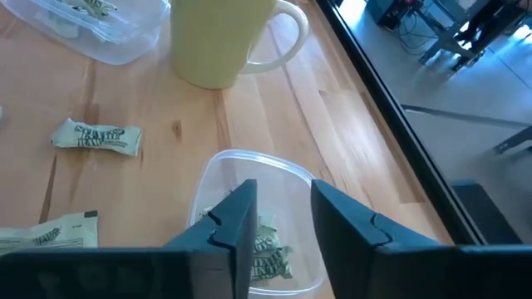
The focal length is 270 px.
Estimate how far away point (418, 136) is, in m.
0.341
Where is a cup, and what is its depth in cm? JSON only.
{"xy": [219, 26], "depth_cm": 22.6}
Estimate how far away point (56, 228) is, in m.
0.156
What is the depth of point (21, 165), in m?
0.175
